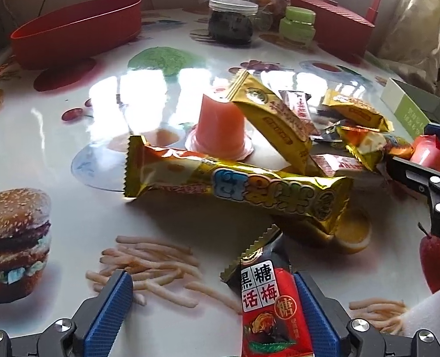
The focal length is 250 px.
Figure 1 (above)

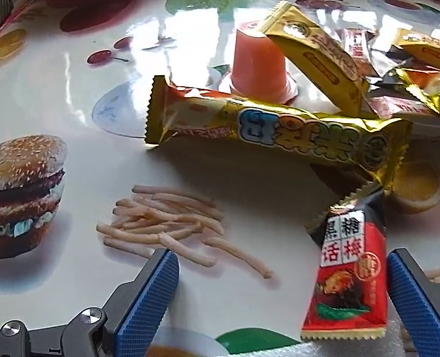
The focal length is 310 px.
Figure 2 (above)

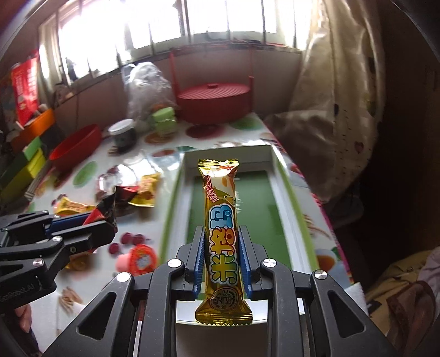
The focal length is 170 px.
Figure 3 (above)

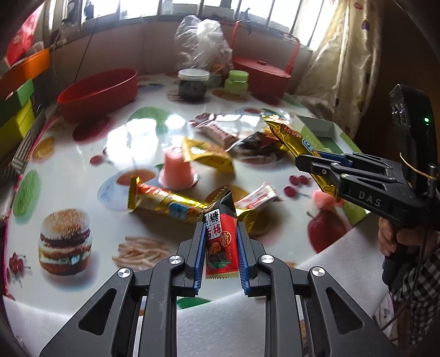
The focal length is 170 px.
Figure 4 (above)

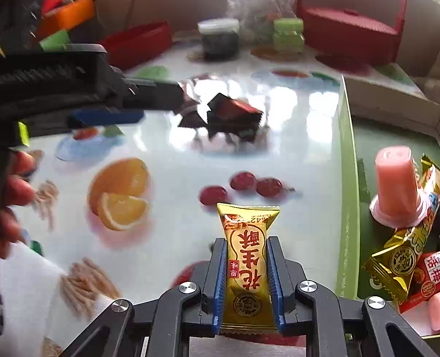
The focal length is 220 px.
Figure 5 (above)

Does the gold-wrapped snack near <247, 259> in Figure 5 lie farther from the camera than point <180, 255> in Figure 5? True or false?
False

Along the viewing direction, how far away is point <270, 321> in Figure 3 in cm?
About 4.8 cm

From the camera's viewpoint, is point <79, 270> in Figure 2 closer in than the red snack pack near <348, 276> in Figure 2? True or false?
False

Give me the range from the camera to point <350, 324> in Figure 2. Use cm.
About 9.0 cm

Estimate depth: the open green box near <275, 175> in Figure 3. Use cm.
About 25.6 cm

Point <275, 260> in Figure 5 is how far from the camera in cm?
About 9.1 cm

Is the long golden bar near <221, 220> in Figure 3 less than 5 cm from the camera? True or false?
False

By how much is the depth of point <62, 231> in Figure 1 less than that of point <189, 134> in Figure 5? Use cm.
9.0 cm

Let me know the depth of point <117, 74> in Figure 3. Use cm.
About 45.2 cm

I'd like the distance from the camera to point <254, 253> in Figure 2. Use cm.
About 12.9 cm

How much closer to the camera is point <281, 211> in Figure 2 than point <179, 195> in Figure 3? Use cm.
9.0 cm

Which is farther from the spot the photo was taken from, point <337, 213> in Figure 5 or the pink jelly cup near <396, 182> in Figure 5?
Point <337, 213> in Figure 5

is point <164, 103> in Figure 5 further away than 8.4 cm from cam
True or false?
True

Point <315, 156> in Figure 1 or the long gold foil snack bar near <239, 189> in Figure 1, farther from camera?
Point <315, 156> in Figure 1

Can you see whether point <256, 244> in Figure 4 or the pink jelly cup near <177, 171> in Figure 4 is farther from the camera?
The pink jelly cup near <177, 171> in Figure 4

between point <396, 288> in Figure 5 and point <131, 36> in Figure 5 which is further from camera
Point <131, 36> in Figure 5

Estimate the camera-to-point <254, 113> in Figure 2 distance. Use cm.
About 13.6 cm

